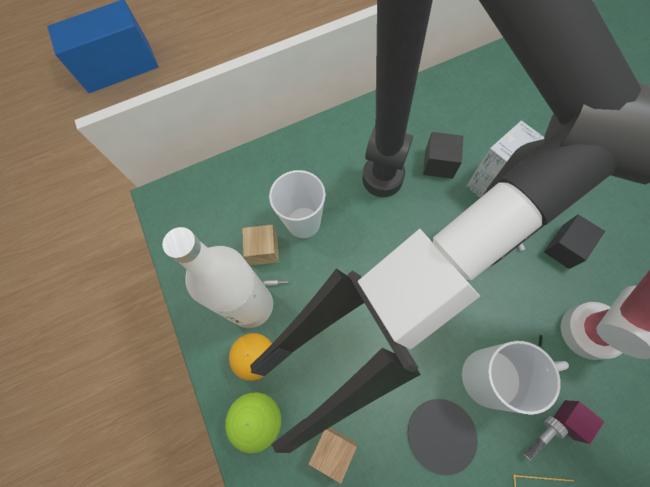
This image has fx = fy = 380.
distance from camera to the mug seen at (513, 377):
580 millimetres
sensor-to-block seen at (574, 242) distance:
603 millimetres
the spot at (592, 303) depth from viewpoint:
585 millimetres
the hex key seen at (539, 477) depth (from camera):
535 millimetres
